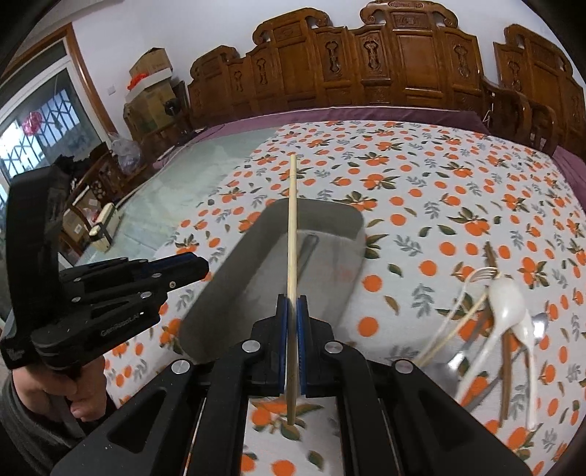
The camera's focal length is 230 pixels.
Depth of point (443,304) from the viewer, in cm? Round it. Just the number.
18

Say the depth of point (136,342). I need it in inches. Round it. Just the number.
10

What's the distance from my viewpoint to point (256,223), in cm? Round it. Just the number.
26

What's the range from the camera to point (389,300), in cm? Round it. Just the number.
21

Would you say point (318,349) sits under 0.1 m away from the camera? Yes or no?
yes

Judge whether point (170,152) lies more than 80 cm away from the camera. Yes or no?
yes

